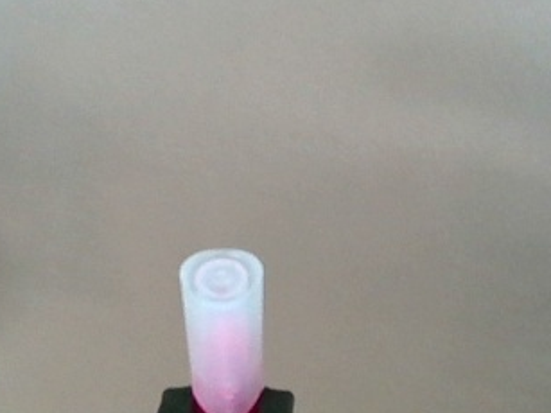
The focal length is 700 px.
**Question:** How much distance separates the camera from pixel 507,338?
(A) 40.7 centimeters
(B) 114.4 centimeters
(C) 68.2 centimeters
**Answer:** (A)

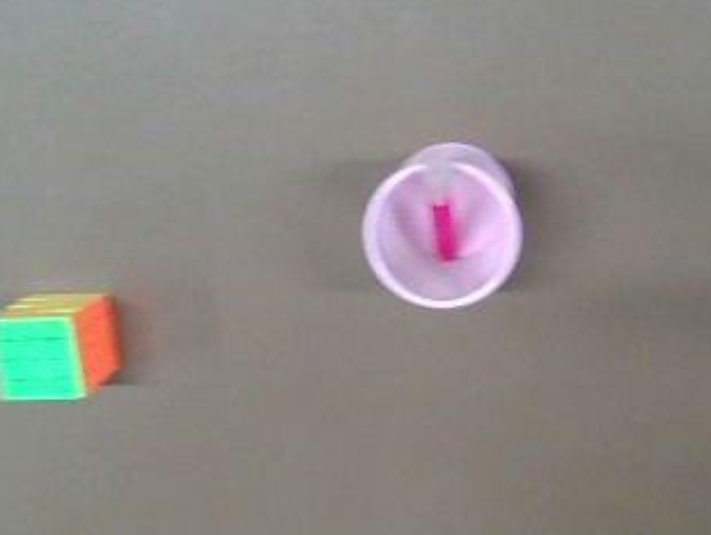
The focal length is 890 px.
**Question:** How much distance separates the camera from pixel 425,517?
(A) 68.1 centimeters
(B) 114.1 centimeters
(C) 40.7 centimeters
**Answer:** (A)

